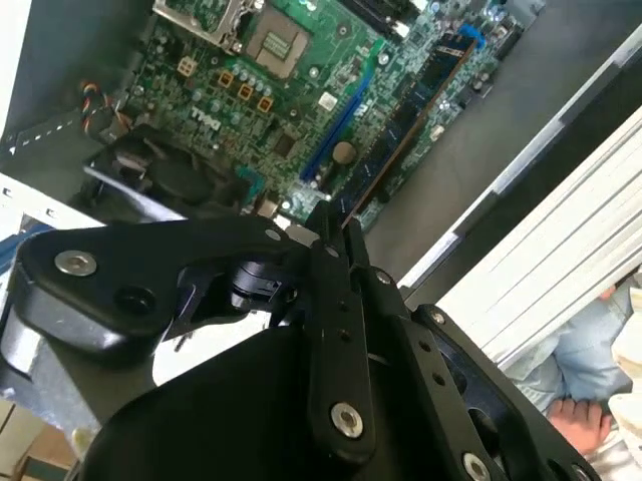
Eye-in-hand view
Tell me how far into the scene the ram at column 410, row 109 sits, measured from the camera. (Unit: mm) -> 139 millimeters.
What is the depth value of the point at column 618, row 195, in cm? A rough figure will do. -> Depth: 40 centimeters.
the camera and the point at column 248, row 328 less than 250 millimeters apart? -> nope
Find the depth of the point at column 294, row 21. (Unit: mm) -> It's roughly 308 millimeters from the lens.
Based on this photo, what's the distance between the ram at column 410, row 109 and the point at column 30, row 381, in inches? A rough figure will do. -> About 5 inches, straight-line.
